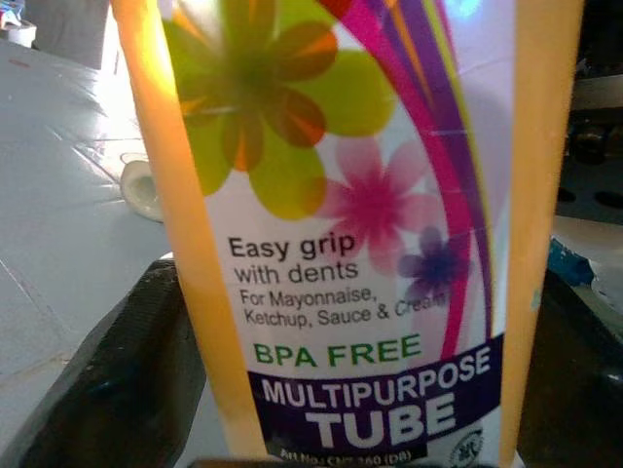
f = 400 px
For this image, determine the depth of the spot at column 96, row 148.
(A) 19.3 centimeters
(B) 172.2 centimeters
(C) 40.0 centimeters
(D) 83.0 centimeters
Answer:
C
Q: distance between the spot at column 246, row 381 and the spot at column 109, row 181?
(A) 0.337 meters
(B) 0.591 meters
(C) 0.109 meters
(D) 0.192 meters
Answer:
A
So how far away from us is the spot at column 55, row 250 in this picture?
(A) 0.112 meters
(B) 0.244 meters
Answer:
B
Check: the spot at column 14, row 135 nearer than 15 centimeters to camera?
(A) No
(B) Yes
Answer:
A
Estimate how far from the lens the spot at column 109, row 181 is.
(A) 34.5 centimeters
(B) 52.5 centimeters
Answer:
A
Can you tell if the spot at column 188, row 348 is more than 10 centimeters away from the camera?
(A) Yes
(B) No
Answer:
B
